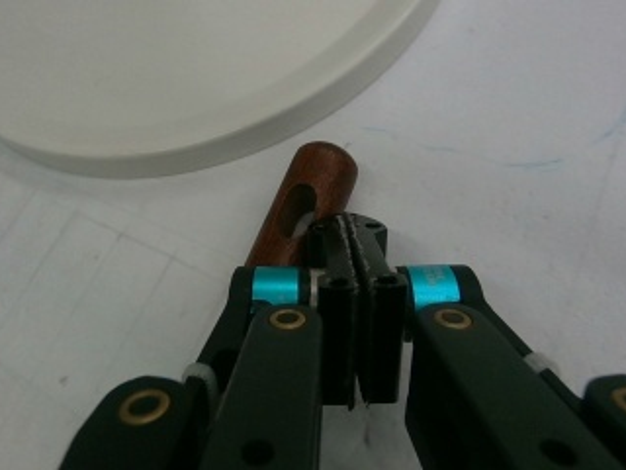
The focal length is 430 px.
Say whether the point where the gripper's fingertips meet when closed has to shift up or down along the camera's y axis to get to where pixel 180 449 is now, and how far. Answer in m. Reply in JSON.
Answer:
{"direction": "down", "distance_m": 0.017}

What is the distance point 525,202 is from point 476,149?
0.02 metres

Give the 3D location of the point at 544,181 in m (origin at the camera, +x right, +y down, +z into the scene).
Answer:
(0.060, -0.014, 0.112)

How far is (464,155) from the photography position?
11.8cm

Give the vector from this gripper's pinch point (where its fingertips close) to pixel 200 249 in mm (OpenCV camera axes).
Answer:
(-37, -4, 8)

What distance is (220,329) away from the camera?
0.08 m

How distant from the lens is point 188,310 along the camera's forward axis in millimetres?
114

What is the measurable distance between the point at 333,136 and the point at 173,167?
0.05 meters

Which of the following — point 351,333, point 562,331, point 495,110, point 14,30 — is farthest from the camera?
point 14,30

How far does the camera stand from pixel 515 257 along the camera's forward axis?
0.11 m

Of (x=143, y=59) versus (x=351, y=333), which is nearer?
(x=351, y=333)

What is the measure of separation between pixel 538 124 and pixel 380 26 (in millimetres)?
52

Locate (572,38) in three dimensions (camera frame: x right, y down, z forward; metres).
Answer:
(0.075, -0.057, 0.125)

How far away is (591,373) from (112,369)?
0.384ft

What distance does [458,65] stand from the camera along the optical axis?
12.8 centimetres

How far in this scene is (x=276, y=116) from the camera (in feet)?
0.39

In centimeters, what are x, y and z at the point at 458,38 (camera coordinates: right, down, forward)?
(4.5, -6.0, 13.2)

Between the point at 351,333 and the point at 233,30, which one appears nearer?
the point at 351,333

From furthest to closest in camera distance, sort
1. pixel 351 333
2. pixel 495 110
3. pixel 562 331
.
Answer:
pixel 495 110 → pixel 562 331 → pixel 351 333

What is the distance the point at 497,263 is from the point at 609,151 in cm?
4.3

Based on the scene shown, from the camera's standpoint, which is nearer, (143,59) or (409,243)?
(409,243)

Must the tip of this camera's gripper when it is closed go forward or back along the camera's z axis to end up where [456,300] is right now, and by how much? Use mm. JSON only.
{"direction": "back", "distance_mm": 35}

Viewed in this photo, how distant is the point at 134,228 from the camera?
4.96 inches

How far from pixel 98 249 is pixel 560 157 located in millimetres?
133

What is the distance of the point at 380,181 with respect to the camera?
0.391ft

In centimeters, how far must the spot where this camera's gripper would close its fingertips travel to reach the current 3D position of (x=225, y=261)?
3.0

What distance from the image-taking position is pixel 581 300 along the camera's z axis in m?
0.10
